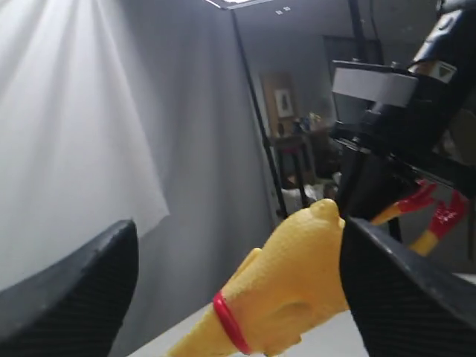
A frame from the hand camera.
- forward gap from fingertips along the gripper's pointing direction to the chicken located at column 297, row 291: 11.1 centimeters
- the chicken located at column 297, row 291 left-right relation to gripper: right
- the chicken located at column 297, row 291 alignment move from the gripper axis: right: 4.2 centimeters; down: 10.5 centimeters
